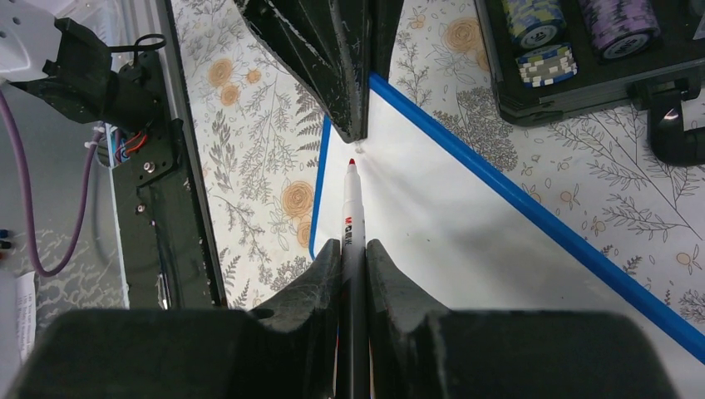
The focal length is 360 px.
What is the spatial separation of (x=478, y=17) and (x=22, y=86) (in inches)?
18.29

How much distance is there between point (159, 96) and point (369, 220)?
1.366ft

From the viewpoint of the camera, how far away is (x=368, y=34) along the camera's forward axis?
0.489ft

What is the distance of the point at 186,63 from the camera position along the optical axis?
0.491 meters

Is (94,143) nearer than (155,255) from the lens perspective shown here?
No

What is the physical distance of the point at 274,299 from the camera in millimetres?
87

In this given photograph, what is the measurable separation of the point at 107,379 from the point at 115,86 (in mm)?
494

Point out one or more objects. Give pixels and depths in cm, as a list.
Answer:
- white marker [352, 212]: 15.7 cm

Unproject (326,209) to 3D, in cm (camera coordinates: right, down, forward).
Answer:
(-2.1, 0.4, 25.3)

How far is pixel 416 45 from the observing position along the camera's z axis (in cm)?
37.3

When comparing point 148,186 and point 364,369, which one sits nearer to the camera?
point 364,369

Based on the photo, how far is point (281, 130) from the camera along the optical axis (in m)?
0.411

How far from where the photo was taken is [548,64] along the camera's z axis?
0.870 feet

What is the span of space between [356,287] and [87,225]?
525 millimetres

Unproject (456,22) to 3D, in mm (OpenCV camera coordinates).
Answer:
(102, -185, 363)

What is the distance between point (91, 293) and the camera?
18.16 inches

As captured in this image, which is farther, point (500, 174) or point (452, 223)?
point (452, 223)

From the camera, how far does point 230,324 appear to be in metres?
0.033
